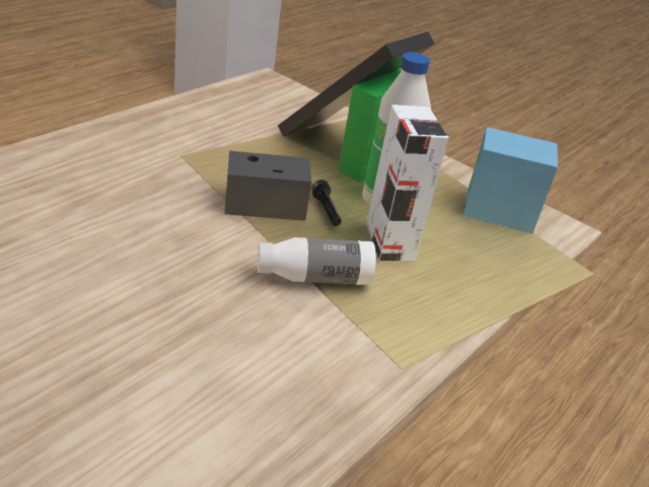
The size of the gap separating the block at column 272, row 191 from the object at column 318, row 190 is 0.7 cm.
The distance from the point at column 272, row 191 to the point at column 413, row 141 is 17.8 cm.
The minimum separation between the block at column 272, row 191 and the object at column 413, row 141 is 7.0 cm.
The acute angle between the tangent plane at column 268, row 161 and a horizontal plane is 0°.
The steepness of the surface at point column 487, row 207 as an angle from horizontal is 90°.
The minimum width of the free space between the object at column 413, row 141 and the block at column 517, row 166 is 8.9 cm.
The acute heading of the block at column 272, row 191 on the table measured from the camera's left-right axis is 4°.
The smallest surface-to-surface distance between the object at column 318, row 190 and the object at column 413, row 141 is 3.3 cm.
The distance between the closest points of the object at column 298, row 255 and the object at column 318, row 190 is 6.4 cm.
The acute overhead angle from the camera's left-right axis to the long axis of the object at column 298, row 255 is 6°.
